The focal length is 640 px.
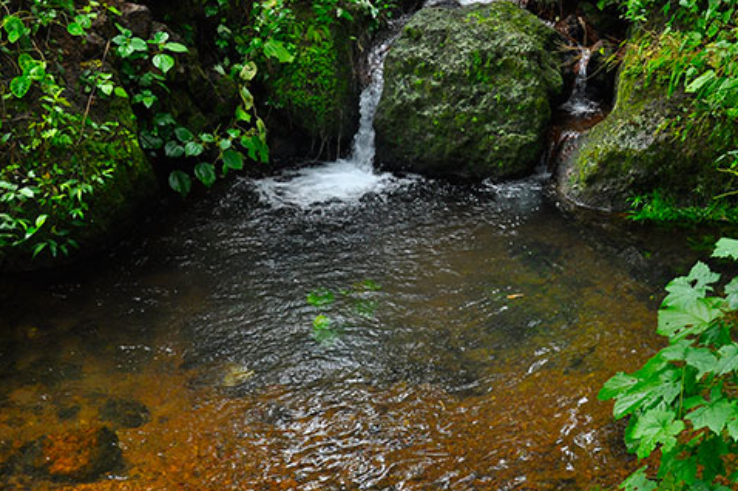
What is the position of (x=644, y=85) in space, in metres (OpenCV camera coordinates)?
(2.59, -1.51, 5.69)

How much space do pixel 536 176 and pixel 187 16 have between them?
373cm

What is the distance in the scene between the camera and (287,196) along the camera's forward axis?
6451mm

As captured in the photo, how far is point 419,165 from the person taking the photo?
685 centimetres

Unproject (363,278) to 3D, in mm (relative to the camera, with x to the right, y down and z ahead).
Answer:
(-28, 259, 5043)

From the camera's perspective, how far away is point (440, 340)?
4.21 meters

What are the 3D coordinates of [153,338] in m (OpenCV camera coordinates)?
(-1.41, 0.62, 4.47)

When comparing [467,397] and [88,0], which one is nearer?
[467,397]

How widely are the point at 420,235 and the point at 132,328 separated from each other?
7.86 ft

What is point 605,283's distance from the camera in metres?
4.60

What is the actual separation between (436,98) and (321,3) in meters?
1.48

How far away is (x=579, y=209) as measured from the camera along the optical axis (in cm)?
579

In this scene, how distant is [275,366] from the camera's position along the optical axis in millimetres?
4125

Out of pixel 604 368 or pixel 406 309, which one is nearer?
pixel 604 368

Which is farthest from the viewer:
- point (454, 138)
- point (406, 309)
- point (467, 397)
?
point (454, 138)

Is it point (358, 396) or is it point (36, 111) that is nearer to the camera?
point (358, 396)

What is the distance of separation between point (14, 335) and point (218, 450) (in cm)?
191

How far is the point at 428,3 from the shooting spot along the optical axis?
8026 millimetres

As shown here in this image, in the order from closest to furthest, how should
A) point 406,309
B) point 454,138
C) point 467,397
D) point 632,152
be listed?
1. point 467,397
2. point 406,309
3. point 632,152
4. point 454,138

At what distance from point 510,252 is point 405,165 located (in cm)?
207

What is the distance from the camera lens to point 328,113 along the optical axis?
6.91 m

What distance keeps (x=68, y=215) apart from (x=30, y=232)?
0.61 metres

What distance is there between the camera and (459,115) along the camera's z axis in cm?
667
